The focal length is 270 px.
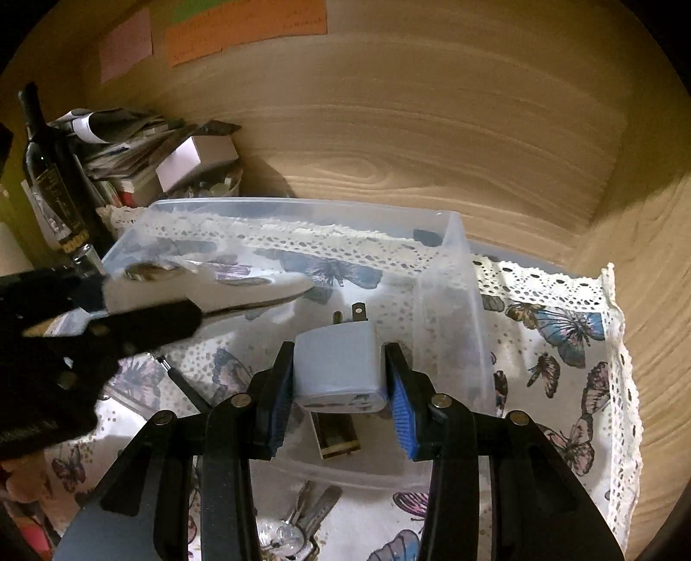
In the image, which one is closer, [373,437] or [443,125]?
[373,437]

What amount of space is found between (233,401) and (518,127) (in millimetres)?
290

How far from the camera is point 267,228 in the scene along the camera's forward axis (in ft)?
0.800

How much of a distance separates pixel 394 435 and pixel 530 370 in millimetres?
117

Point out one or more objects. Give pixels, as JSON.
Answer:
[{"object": "butterfly-print lace cloth", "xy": [562, 345]}, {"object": "clear plastic bin", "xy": [458, 276]}, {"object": "dark bottle", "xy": [48, 173]}]

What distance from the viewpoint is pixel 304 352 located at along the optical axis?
10.0cm

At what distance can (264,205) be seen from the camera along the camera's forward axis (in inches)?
7.37

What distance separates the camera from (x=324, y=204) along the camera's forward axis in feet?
0.578

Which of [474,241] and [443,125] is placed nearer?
[443,125]

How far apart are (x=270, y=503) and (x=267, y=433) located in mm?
96

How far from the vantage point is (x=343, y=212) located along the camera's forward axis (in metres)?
0.187

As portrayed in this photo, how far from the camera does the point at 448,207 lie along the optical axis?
10.46 inches

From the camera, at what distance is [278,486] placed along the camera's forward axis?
0.120 meters

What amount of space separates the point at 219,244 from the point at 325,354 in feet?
0.687

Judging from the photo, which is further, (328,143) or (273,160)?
(273,160)

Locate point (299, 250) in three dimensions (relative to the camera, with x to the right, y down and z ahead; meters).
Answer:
(-0.037, -0.033, 0.244)

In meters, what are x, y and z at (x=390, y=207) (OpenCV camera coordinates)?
(0.034, -0.052, 0.168)

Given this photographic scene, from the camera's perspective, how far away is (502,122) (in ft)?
0.584
